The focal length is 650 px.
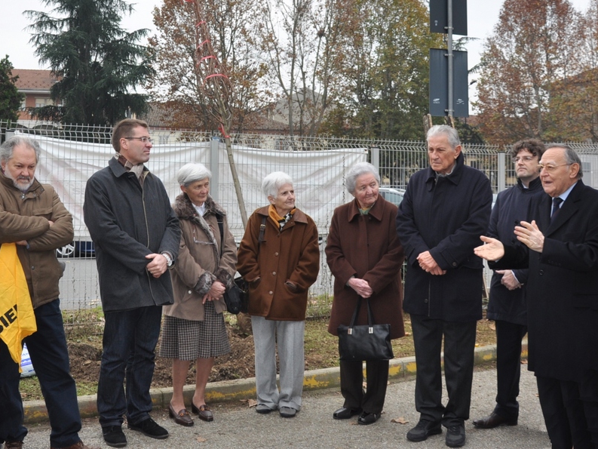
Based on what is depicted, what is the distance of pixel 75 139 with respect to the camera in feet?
25.0

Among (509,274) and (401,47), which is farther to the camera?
(401,47)

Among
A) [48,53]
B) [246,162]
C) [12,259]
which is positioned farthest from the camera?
[48,53]

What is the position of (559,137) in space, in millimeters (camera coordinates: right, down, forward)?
(11969, -3989, 29870)

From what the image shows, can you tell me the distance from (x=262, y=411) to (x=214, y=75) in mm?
3512

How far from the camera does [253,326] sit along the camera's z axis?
18.5 feet

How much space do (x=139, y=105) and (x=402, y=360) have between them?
114 ft

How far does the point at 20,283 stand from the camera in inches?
164

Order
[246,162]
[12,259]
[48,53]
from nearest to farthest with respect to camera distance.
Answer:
[12,259] < [246,162] < [48,53]

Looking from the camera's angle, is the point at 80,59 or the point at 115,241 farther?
the point at 80,59

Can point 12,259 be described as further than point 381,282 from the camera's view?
No

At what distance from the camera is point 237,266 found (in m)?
5.57

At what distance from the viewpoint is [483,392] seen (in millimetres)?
6091

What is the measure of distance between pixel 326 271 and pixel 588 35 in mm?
25617

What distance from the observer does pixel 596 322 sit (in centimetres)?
389

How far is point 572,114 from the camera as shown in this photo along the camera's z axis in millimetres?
28260

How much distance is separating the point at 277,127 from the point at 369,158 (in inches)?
1242

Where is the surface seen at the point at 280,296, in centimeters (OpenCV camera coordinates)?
(-16, 60, 541)

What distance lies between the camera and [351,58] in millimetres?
35714

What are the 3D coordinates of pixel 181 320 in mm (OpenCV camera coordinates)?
(-953, 776, 5263)

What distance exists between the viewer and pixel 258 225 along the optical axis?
5.59 metres

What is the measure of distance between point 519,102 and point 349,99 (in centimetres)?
1043

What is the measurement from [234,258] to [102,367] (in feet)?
4.72
